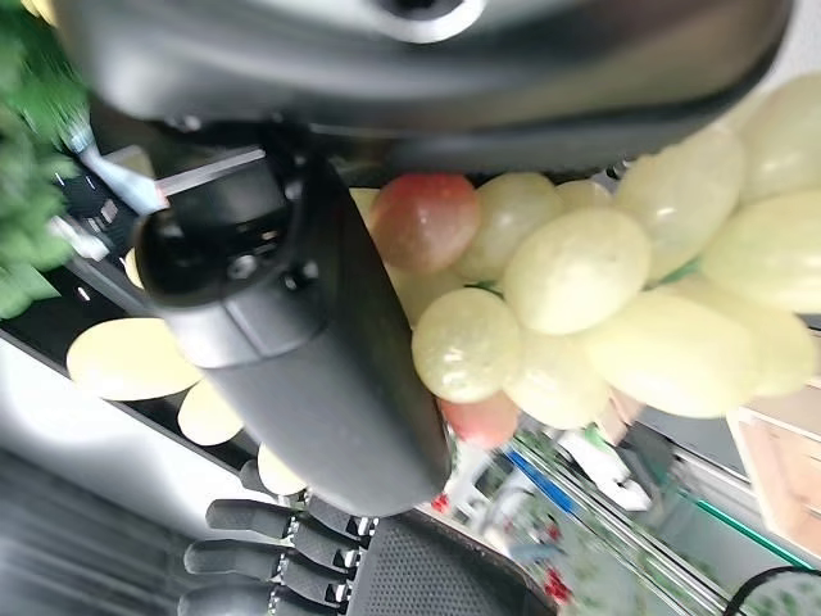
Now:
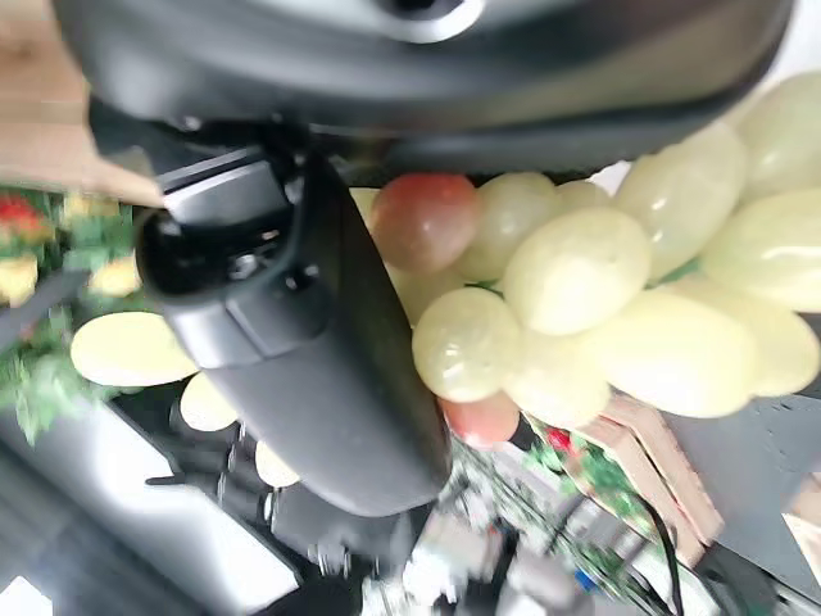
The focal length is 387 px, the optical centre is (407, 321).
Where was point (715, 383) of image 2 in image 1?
moved
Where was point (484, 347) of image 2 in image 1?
moved
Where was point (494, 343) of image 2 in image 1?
moved
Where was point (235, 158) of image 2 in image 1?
moved
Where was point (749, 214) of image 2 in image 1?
moved
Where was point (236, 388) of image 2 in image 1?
on the gripper
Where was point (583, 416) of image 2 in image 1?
moved
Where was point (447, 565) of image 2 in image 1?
hidden
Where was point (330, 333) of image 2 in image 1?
on the gripper
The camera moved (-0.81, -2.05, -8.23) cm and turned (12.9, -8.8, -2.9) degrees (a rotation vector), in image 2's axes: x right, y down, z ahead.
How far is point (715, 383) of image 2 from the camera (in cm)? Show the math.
Match in image 1: it moved, so can't triangulate
Depth by eye ≈ 7.5 cm
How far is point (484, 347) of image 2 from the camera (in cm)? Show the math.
Match in image 1: it moved, so can't triangulate
Depth by eye ≈ 8.0 cm
